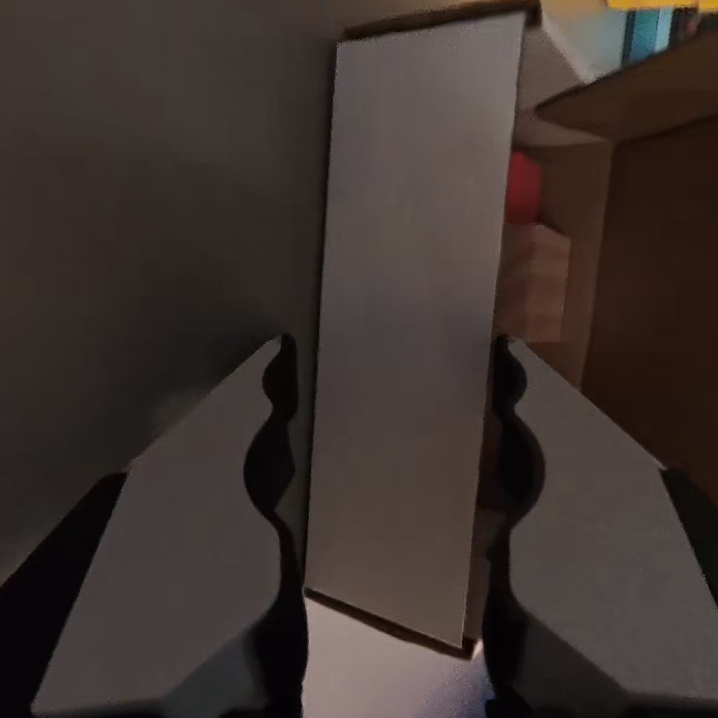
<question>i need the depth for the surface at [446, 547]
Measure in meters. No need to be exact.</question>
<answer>0.14 m.</answer>
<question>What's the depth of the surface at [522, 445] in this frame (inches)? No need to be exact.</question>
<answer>4 in.</answer>
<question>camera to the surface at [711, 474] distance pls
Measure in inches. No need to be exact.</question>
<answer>6 in.</answer>
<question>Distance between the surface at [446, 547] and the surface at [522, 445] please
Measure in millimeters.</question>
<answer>50 mm.</answer>
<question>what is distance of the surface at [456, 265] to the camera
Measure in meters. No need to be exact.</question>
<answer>0.14 m.</answer>
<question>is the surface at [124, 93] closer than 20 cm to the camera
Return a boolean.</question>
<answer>True</answer>
